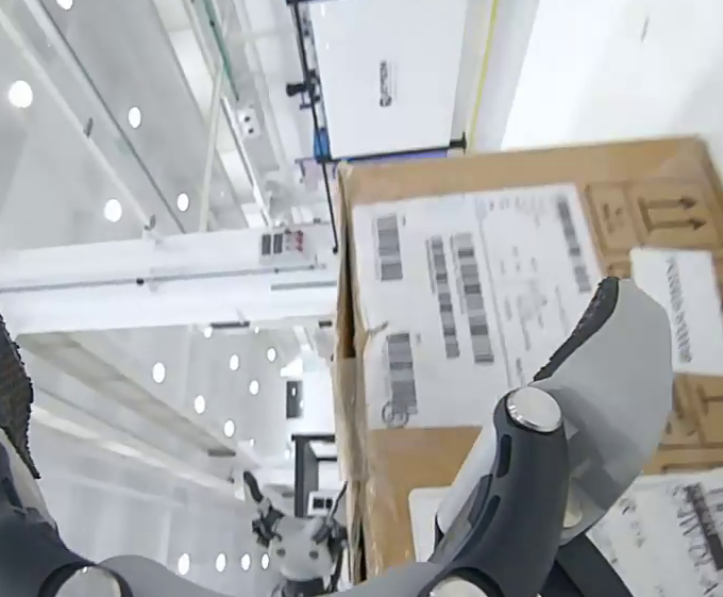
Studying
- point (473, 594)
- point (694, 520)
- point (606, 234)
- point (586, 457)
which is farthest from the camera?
point (606, 234)

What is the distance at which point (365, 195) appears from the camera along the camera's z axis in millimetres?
249

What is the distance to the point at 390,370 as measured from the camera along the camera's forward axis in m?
0.213

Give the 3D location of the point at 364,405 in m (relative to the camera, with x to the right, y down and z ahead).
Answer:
(-0.001, 0.043, 0.210)

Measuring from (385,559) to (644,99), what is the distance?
25.7cm

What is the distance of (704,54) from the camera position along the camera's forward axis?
221 mm

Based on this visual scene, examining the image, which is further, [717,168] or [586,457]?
[717,168]

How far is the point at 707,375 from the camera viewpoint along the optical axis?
204 millimetres

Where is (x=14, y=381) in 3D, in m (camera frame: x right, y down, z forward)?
(-0.074, 0.018, 0.101)

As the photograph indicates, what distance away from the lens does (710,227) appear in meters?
0.225

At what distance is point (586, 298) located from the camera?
22.0 centimetres

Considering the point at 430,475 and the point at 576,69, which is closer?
the point at 430,475

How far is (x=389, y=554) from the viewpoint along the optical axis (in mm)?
188

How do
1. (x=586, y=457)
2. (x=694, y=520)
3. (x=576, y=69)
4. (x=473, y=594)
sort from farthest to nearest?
(x=576, y=69)
(x=694, y=520)
(x=586, y=457)
(x=473, y=594)

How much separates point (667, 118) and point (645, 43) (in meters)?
0.044

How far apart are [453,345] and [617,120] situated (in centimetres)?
19.2

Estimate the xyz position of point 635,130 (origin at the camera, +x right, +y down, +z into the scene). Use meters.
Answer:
(0.150, -0.093, 0.290)

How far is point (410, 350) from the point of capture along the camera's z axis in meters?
0.216

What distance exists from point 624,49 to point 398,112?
3.713m

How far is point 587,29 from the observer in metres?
0.328

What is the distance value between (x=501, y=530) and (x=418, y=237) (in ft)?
0.590

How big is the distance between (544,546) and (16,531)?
0.069 meters

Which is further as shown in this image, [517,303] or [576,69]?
[576,69]
